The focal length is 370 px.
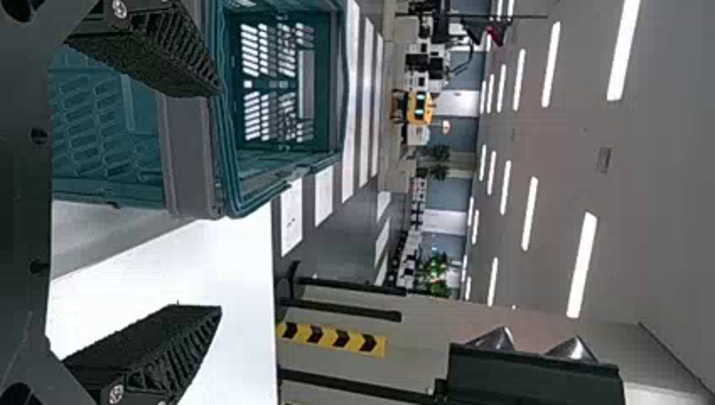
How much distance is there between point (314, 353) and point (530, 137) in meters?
5.778

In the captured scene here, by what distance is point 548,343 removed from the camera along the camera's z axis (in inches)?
99.48

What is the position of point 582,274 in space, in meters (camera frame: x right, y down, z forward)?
(2.405, 0.786, 3.883)

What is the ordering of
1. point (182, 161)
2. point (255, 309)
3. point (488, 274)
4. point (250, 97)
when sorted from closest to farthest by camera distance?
1. point (182, 161)
2. point (250, 97)
3. point (255, 309)
4. point (488, 274)

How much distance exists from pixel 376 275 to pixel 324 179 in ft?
14.138

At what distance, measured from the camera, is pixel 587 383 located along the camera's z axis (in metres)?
1.546

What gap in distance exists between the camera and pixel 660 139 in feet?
9.182

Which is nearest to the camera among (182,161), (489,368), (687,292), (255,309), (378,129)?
(182,161)

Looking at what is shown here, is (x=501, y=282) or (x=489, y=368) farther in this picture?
(x=501, y=282)

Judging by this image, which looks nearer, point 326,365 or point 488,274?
point 326,365

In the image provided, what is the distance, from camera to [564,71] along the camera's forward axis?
16.879ft

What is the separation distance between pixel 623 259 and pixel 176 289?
373.3cm

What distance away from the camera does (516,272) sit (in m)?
6.571

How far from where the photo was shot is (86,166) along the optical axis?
0.828 feet

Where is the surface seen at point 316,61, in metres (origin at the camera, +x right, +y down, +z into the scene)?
(-0.054, -0.182, 0.476)

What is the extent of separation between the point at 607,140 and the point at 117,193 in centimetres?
435.5

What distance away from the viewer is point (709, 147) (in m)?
2.300

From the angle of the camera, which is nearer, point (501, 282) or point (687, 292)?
point (687, 292)

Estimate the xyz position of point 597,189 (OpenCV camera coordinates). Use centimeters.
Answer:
(248.0, -11.4, 375.0)

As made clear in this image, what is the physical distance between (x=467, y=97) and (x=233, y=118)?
487.92 inches

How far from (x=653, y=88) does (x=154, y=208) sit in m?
3.818

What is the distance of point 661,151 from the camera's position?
2755 mm

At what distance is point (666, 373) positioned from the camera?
2.244m
